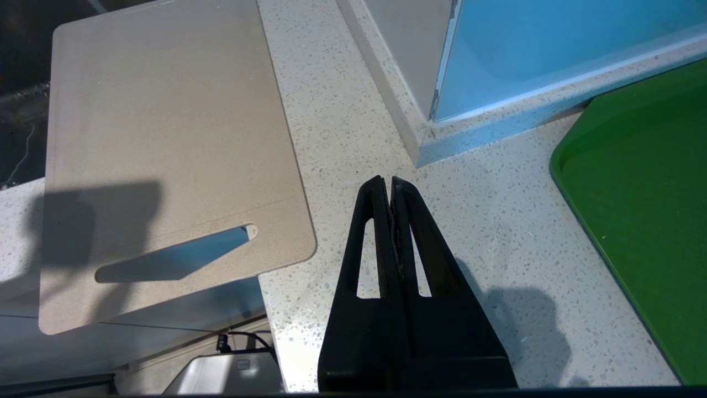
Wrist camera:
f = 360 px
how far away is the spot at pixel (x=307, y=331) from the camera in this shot 285 millimetres
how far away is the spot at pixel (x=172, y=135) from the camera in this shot 374 millimetres
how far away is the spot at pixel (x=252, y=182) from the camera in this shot 344 millimetres
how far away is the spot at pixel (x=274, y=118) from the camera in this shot 374 millimetres
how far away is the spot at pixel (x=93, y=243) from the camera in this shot 326 millimetres
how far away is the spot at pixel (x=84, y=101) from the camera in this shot 410 millimetres
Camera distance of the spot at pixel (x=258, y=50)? 414 millimetres
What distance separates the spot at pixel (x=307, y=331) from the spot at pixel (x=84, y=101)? 373 millimetres
